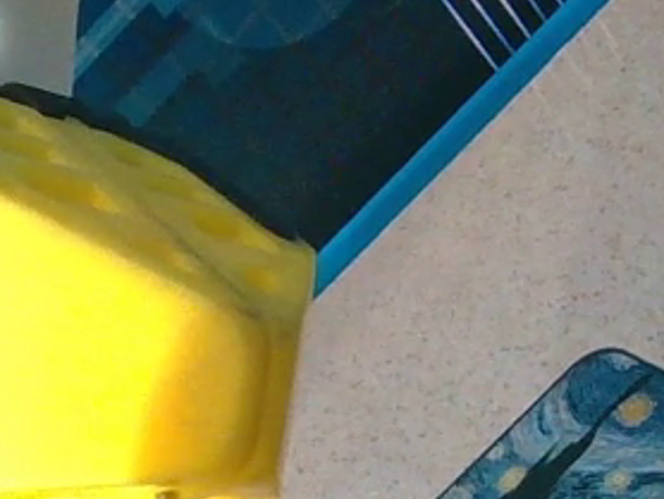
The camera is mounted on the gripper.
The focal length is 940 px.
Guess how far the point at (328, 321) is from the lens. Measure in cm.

67.1 centimetres

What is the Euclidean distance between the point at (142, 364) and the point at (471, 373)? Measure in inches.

17.7 inches

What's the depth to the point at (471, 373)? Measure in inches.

20.3 inches

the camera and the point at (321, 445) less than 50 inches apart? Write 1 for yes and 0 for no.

1

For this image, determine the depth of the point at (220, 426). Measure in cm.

8.1 centimetres

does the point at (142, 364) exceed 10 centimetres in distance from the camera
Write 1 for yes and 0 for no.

0

